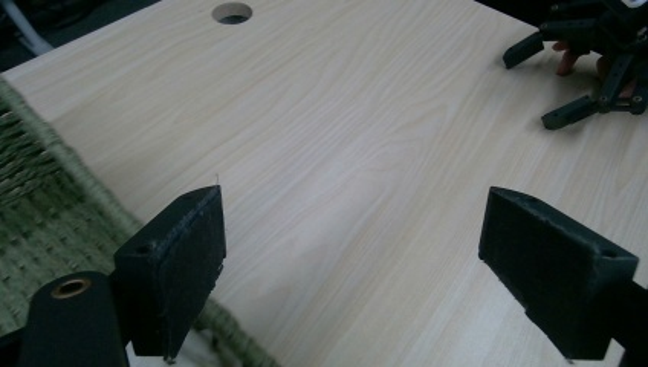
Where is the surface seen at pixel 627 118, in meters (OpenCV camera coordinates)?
(0.319, -0.069, 0.347)

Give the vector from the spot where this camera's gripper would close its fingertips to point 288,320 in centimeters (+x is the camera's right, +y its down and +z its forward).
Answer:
(-3.4, 8.5, 11.0)

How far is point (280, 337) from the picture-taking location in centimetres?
21.8

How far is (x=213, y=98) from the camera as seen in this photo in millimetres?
328

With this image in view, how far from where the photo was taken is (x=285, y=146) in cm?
30.2

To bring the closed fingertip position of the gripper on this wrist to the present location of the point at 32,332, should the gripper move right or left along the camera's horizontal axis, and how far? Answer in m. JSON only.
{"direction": "left", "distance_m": 0.055}

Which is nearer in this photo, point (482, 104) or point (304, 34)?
point (482, 104)

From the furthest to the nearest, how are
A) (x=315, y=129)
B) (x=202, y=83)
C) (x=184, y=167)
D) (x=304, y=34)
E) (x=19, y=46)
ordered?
(x=19, y=46) → (x=304, y=34) → (x=202, y=83) → (x=315, y=129) → (x=184, y=167)

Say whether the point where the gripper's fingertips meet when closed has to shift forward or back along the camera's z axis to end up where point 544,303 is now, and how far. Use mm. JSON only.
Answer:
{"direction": "back", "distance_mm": 39}

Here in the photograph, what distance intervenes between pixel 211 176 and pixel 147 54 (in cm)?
18.4

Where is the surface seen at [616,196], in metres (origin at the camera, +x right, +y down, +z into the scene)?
(0.260, 0.011, 0.293)

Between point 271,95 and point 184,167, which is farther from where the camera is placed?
point 271,95

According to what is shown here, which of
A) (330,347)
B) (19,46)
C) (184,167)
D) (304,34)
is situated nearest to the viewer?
(330,347)

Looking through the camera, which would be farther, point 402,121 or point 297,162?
point 402,121

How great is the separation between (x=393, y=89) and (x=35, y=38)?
1.561m

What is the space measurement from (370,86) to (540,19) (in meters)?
0.301

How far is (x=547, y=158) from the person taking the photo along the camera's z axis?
0.312m

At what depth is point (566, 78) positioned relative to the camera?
37.7 centimetres

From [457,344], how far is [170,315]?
0.697 feet

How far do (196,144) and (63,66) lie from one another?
18.3cm

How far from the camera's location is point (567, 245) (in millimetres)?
68

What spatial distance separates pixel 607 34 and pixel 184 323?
41.2 centimetres

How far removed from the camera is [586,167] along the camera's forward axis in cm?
30.9

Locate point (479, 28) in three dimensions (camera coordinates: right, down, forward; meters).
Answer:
(0.198, -0.199, 0.422)

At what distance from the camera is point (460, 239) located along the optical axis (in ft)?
0.863

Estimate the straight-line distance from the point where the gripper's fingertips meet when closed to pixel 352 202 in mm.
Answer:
162

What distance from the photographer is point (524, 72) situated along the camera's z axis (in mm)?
379
